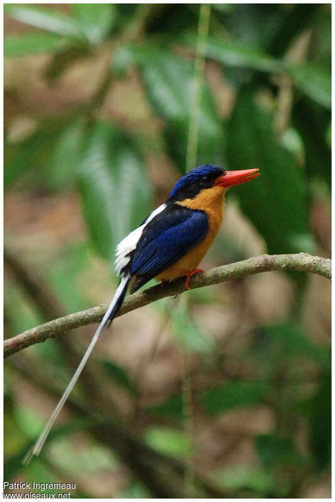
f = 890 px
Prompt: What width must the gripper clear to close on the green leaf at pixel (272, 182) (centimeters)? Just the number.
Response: 6.9

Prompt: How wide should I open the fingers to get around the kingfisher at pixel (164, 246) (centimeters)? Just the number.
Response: 6.3

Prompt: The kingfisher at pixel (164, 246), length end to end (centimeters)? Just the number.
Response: 30.0

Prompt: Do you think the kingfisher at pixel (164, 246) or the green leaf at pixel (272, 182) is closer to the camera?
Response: kingfisher

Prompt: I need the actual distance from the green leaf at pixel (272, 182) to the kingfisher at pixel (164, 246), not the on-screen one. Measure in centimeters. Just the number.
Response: 16.7

